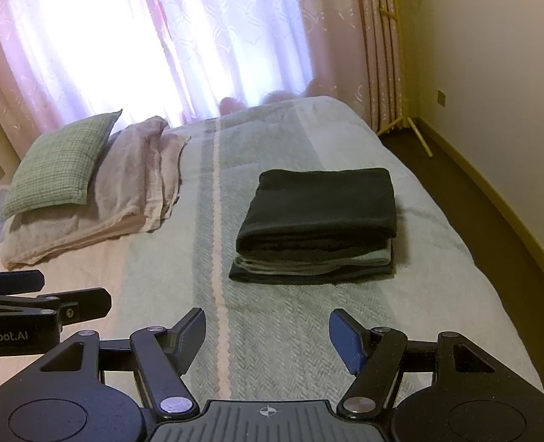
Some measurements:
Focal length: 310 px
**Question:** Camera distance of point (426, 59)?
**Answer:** 1.69 m.

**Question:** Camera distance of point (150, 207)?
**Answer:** 0.93 m.

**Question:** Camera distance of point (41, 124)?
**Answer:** 1.55 m.

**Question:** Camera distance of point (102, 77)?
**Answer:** 1.54 m.

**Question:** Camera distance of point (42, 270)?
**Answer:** 0.86 m.

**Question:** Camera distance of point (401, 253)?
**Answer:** 0.59 m.

